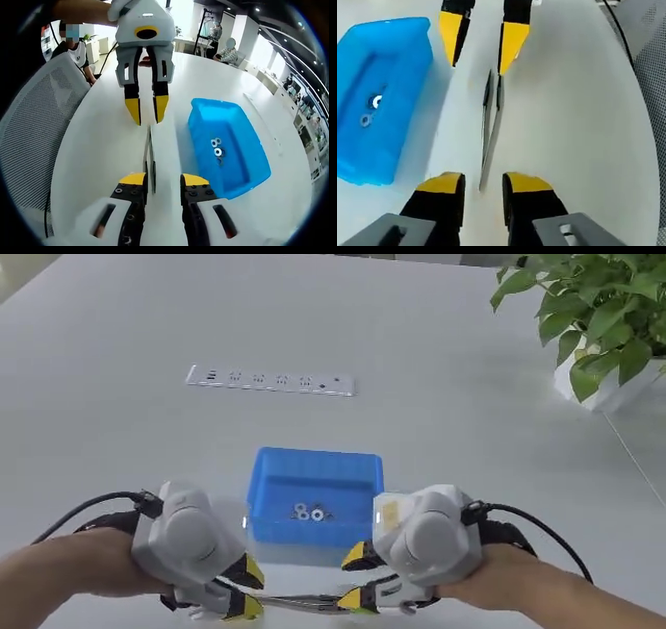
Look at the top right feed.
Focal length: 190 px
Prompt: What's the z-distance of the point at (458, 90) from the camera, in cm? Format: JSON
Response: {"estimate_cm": 17.9}

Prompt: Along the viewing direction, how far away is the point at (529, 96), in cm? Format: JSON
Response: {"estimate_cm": 18.0}

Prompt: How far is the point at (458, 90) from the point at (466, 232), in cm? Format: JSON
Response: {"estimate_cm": 13.3}

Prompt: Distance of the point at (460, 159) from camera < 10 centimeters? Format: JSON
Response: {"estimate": false}

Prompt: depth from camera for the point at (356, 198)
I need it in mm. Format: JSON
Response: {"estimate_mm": 124}

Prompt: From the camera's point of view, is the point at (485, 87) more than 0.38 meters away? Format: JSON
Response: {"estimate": false}

